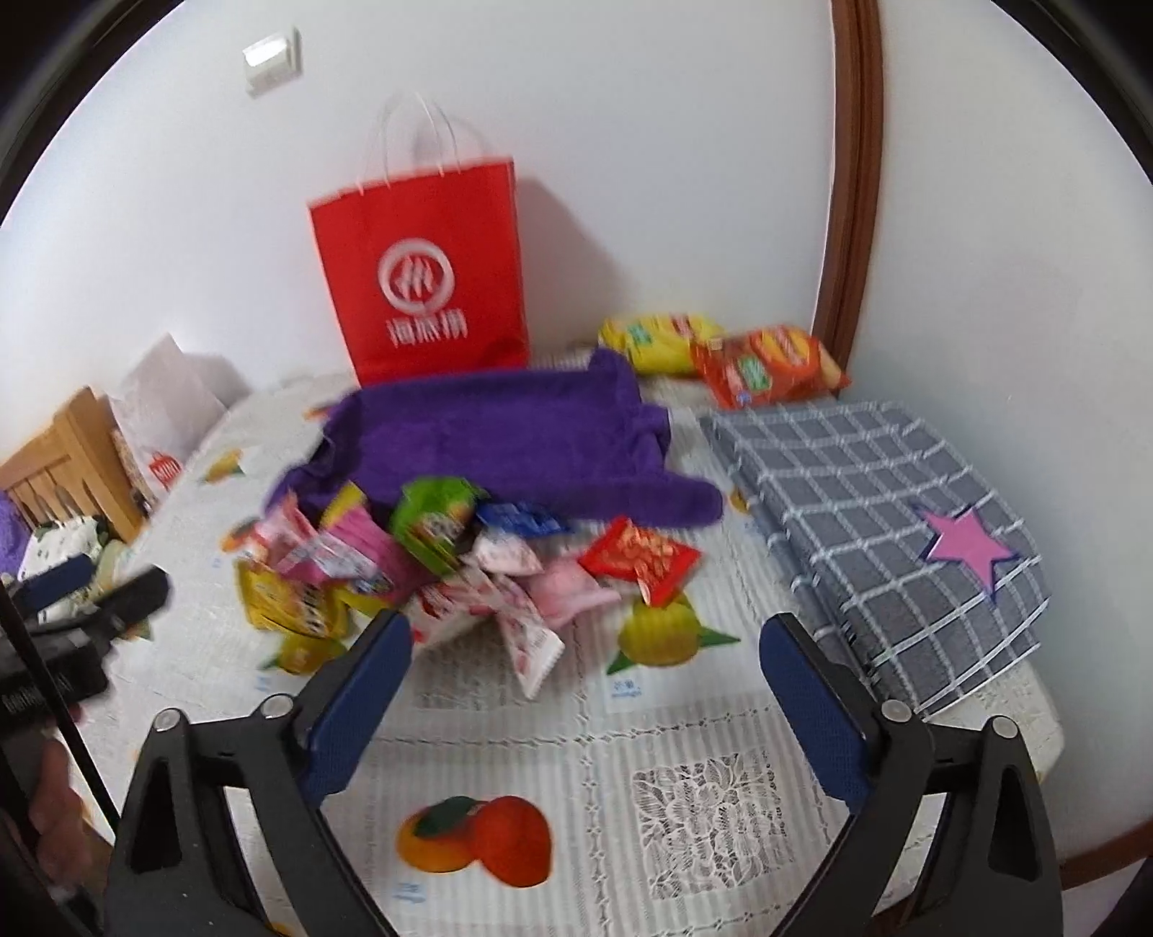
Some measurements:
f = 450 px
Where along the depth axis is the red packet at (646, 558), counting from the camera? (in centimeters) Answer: 29.4 cm.
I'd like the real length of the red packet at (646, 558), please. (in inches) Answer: 2.6 in.
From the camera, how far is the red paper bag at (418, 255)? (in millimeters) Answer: 408 mm.
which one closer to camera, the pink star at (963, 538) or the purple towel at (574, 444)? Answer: The pink star.
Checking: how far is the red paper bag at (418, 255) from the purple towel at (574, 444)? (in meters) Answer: 0.270 m.
